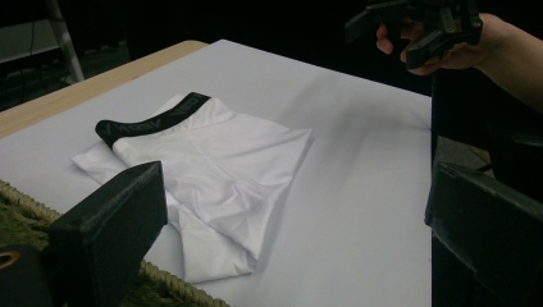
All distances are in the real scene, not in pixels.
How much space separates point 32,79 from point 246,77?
1878 mm

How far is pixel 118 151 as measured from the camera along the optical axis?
315mm

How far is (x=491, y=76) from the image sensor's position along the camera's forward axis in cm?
39.3

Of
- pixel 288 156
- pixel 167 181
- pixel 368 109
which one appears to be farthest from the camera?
pixel 368 109

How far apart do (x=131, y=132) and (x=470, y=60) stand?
0.453m

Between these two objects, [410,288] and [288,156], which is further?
[288,156]

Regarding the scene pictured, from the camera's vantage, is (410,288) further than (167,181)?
No

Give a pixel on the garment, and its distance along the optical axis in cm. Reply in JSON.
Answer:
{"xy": [218, 166], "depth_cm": 32.6}

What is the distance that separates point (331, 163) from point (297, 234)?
119mm

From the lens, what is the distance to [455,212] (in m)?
0.078

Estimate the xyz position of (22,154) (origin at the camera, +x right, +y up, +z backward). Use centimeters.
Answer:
(-28.9, -0.1, -32.1)

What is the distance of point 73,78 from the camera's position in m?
1.666

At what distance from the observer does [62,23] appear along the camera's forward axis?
4.855 ft

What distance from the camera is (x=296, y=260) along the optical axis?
10.08 inches

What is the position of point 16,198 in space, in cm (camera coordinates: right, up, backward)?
(-12.6, -2.3, -13.7)

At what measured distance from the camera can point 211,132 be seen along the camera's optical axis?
0.380 metres

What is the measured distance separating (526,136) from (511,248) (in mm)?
468

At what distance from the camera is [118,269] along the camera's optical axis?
65 millimetres
